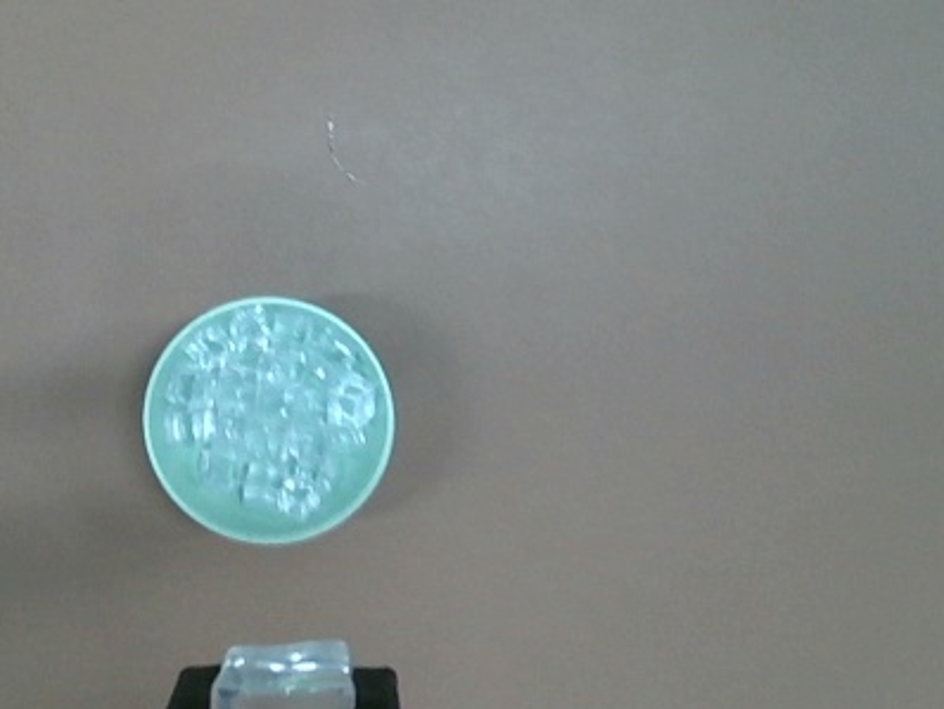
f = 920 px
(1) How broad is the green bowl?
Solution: 13.5 cm.
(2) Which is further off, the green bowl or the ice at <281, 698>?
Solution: The green bowl.
